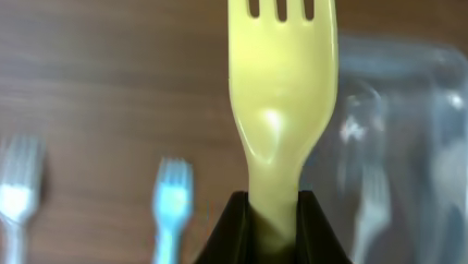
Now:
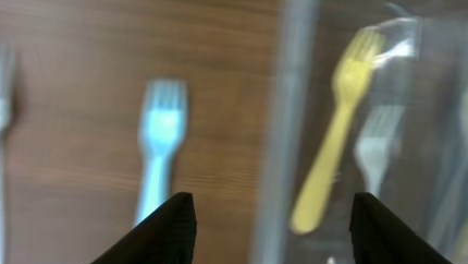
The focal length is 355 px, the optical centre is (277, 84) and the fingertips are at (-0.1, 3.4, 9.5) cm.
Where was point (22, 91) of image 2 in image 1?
[49, 175]
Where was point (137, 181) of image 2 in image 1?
[149, 255]
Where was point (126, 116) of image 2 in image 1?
[138, 193]
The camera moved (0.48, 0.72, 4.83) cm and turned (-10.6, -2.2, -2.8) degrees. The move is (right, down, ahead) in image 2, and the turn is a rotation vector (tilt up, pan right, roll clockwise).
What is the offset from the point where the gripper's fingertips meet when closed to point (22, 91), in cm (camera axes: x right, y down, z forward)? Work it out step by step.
Same point in image 1: (49, 175)
Lens distortion: small
With the camera's turn undone = (49, 175) rotated by (10.6, 2.2, 2.8) degrees = (71, 96)
Shift in x = 71 - 22 = 49 px
Pixels from centre = 71 - 277 = -206 px
Depth = (focal length * move right - pixels from centre * move ahead) / shift = (355 * 0.48 - (-206) * 4.83) / 49 = (170.4 - (-994.98)) / 49 = 1165.38 / 49 = 23.8 cm
Right of the camera: about -17.4 cm
Down from the camera: about 0.5 cm
From the fingertips = (right, down, depth) - fingertips = (-17.4, 0.5, 23.8) - (-0.1, 3.4, 9.5) = (-17.3, -2.9, 14.3) cm
Between the fingers? no
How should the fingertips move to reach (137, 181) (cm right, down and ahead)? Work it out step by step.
Same point in image 1: (149, 255)
Lens distortion: small
With the camera's turn undone = (149, 255) rotated by (10.6, 2.2, 2.8) degrees = (166, 173)
Shift in x = 166 - 137 = 29 px
Pixels from centre = 166 - 277 = -111 px
Depth = (focal length * move right - pixels from centre * move ahead) / shift = (355 * 0.48 - (-111) * 4.83) / 29 = (170.4 - (-536.13)) / 29 = 706.53 / 29 = 24.4 cm
Right of the camera = (x - centre x) * depth / focal length = (137 - 277) * 24.4 / 355 = -9.6 cm
Down from the camera = (y - centre y) * depth / focal length = (181 - 84) * 24.4 / 355 = 6.7 cm
From the fingertips = (right, down, depth) - fingertips = (-9.6, 6.7, 24.4) - (-0.1, 3.4, 9.5) = (-9.5, 3.3, 14.9) cm
Between the fingers? no
